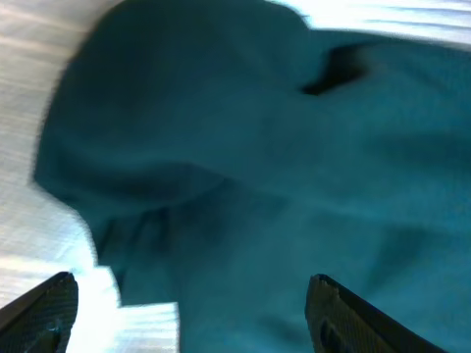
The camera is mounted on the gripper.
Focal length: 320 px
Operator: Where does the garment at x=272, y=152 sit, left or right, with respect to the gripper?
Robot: Right
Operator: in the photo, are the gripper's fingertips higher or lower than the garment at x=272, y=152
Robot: Lower
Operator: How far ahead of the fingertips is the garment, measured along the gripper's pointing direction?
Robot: Around 94 mm
